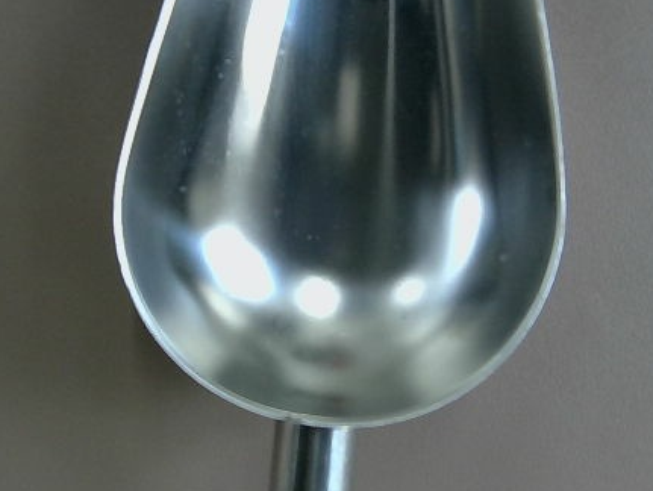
(1) Please tell me the depth of the point at (x=546, y=88) as seen from the camera.
Solution: 0.184 metres
(2) Please tell me the depth of the point at (x=109, y=43) as seen from the camera.
Solution: 0.192 metres
(3) Please tell me the depth of the point at (x=140, y=490) as seen from the camera.
Solution: 0.204 metres
